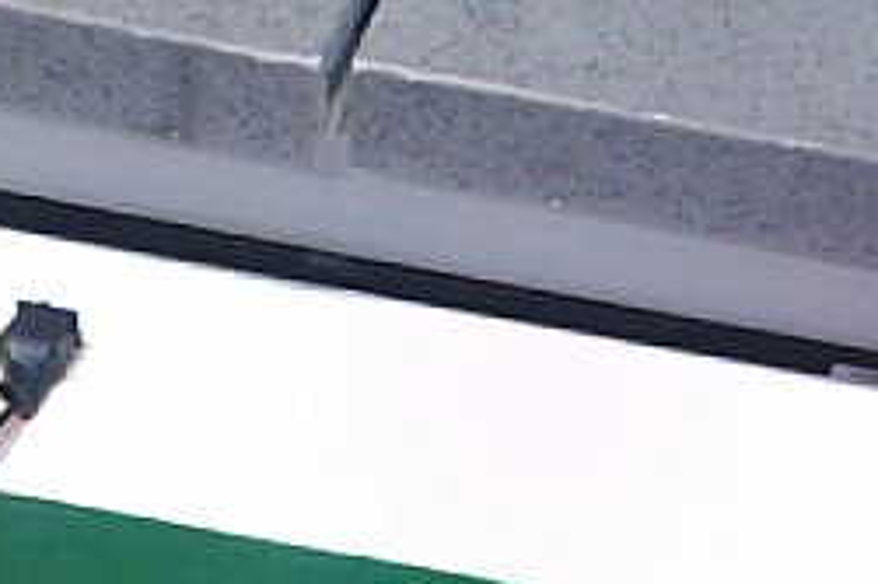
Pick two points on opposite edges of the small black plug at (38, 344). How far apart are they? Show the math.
Actual span ≈ 3.6 cm
Edge pixels: (3, 401), (61, 310)
Span in the image = sqrt((61 - 3)^2 + (401 - 310)^2) = 108 px
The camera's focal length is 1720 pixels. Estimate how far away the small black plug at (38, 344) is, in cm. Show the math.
Depth = focal length * actual span / span in the image = 1720 * 3.6 / 108 = 57.3 cm
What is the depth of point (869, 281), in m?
0.559
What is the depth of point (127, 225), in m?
0.605
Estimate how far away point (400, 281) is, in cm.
59.5
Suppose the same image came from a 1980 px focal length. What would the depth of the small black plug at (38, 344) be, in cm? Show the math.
Depth = focal length * actual span / span in the image = 1980 * 3.6 / 108 = 66.0 cm
